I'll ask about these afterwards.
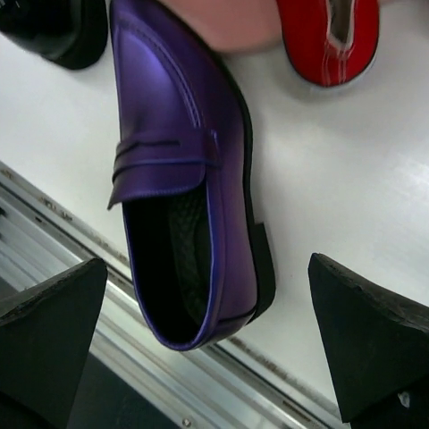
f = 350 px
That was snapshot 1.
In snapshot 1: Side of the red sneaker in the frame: right.
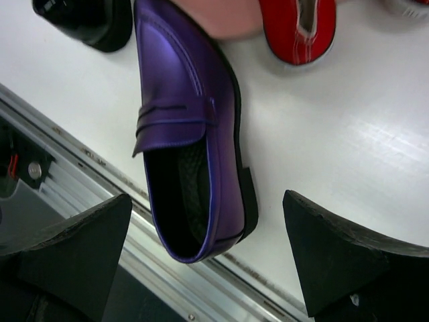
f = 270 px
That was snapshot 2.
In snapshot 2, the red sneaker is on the right.
